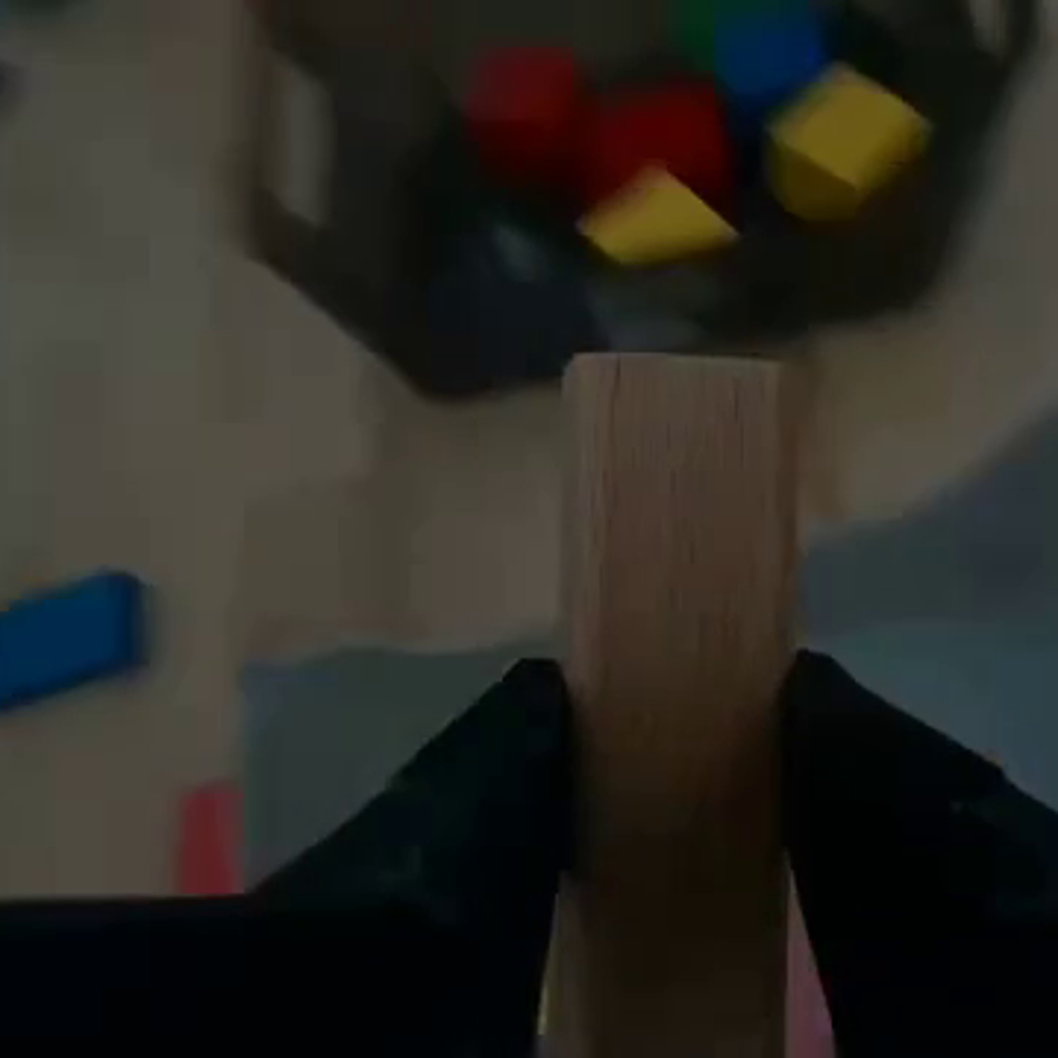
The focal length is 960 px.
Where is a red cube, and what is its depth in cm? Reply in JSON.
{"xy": [653, 127], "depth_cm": 28.7}
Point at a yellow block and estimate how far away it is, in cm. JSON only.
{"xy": [850, 133], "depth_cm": 25.9}
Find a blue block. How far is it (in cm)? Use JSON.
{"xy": [60, 642], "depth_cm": 29.5}
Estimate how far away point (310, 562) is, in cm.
29.7
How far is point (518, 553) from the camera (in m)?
0.28
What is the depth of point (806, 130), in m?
0.26
